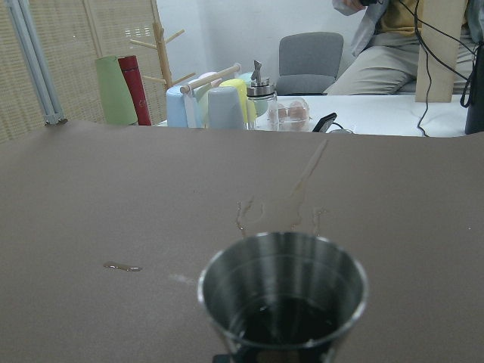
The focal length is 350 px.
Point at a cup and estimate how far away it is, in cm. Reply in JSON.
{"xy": [283, 295], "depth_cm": 13.3}
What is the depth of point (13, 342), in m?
0.24
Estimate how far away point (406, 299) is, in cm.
23.6
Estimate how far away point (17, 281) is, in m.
0.30
